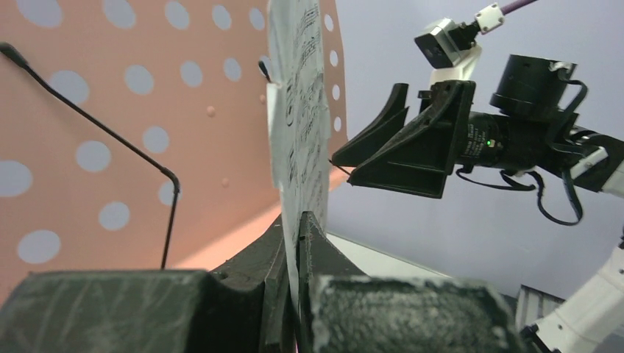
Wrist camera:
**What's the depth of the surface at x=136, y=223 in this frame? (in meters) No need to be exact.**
approximately 0.23 m

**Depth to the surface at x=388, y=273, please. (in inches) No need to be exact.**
approximately 34 in

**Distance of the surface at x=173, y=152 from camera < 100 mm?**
no

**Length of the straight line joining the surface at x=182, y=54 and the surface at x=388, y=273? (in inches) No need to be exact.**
approximately 31 in

